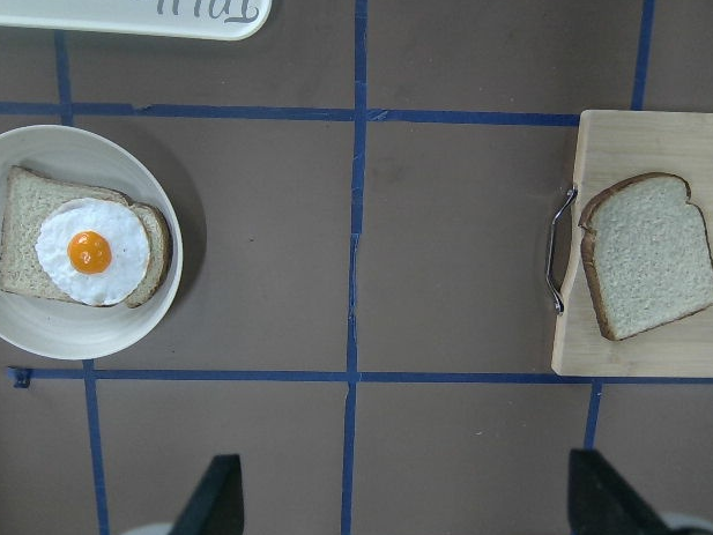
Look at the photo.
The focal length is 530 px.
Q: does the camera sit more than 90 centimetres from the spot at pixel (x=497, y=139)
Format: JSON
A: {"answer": false}
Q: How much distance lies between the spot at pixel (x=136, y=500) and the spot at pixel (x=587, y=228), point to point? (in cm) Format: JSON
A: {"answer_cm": 50}
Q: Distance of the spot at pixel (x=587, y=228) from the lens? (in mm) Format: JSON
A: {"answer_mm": 455}
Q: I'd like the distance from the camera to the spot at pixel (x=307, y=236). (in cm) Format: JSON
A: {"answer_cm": 48}
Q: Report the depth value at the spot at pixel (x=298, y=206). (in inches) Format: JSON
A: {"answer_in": 19}
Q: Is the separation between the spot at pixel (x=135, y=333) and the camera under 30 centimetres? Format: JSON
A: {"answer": false}
